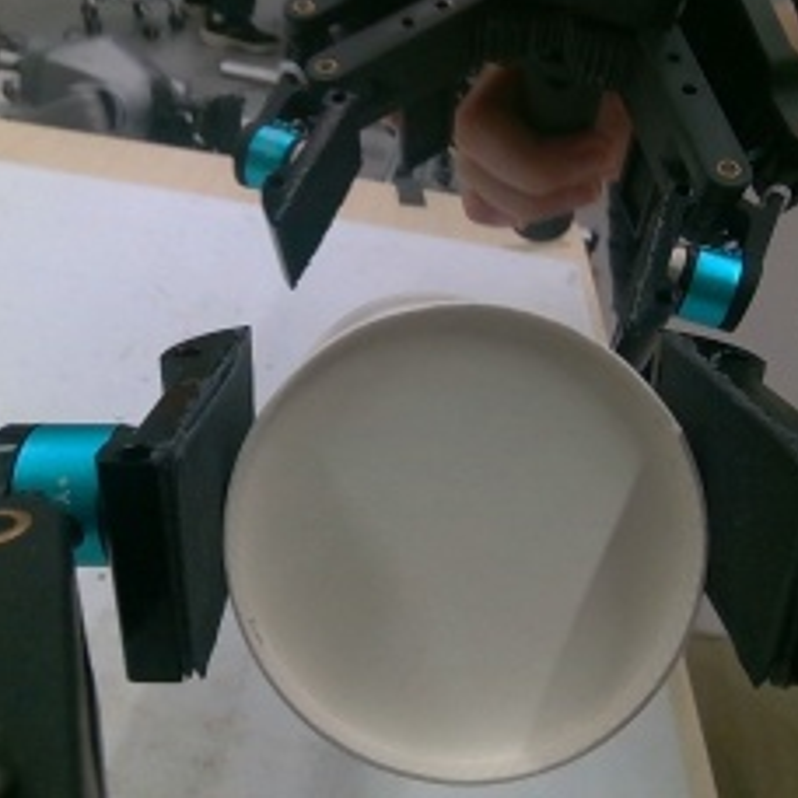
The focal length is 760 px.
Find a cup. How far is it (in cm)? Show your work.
Location: (463, 509)
Opposite edges: (225, 542), (701, 542)
Span in pixels = 701 − 225 = 476 px
Real span ≈ 5.4 cm
Depth = focal length × real span / span in pixels = 760 × 5.4 / 476 = 8.6 cm
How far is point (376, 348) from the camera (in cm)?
8.8
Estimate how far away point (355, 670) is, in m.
0.09
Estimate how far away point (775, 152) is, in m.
0.17
